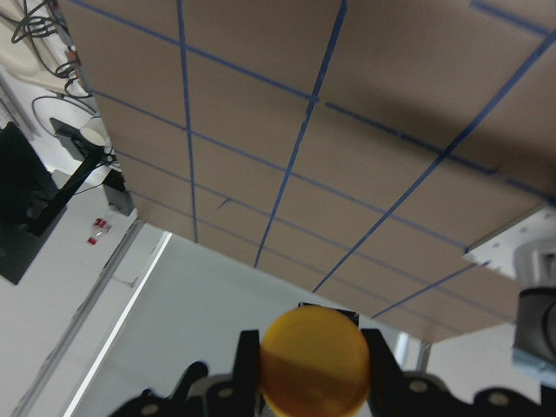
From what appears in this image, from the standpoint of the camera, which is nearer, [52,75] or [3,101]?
[52,75]

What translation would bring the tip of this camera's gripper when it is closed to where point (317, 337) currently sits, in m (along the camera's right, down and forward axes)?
(0.001, -0.012, -0.019)

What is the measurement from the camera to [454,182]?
0.74 m

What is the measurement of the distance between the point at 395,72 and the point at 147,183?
0.88 meters

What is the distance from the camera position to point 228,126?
2.765ft

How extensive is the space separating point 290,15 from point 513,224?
558mm

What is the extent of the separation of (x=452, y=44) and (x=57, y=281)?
8.219ft

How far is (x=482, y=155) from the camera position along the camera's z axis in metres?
0.66

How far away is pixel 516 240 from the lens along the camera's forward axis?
0.79 m

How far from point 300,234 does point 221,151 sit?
36.1cm

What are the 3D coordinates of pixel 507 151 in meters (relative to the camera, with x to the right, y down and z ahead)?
(0.358, -0.090, 0.634)

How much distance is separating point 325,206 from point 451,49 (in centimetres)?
50.5

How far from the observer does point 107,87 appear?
0.88 m

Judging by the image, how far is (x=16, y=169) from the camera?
1.16 m

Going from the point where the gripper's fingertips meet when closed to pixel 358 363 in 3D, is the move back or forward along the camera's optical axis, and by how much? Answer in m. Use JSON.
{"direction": "back", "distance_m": 0.028}

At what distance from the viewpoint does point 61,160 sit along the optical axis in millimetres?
1528

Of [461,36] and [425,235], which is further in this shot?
[425,235]

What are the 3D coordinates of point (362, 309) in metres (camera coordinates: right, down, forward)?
(0.310, 0.378, 1.512)

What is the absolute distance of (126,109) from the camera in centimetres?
92.2

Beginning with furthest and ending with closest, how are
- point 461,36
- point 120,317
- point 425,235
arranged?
point 120,317 > point 425,235 > point 461,36

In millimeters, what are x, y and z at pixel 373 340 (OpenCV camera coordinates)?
(33, 46, 142)

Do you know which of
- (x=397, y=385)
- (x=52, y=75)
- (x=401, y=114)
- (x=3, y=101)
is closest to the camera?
(x=397, y=385)

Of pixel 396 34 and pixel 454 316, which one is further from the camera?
pixel 454 316

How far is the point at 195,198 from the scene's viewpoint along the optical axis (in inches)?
47.52

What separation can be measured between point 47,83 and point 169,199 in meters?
0.46

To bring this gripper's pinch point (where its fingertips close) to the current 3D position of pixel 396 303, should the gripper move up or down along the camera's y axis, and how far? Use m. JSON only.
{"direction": "down", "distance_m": 0.257}

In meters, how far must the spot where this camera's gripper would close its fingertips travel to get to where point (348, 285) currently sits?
1.24
